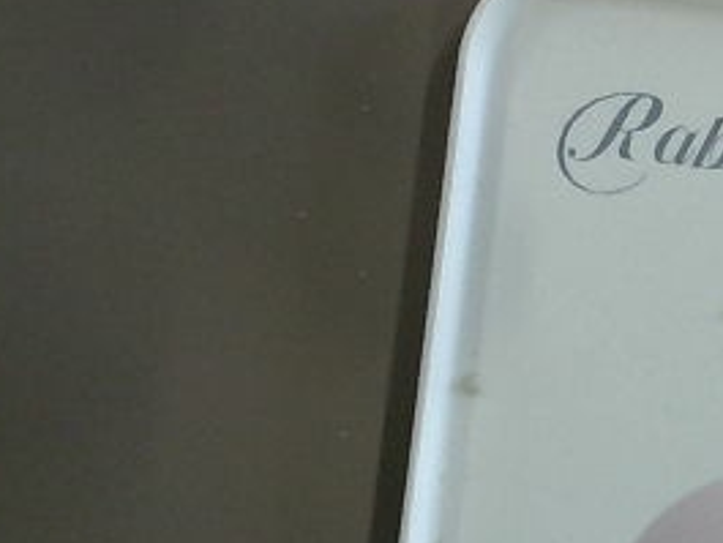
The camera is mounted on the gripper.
The camera sees the surface at (222,347) at a depth of 12.8 in.
The camera sees the surface at (42,285) at a depth of 12.8 in.
By my estimate, the surface at (557,334) is 12.8 in from the camera.
The surface at (197,216) appears at a camera distance of 12.8 in.
Looking through the camera, the surface at (99,290) is about 12.8 in away.
The surface at (377,211) has a depth from the camera of 12.8 in.
Looking through the camera, the surface at (517,181) is about 12.8 in away.
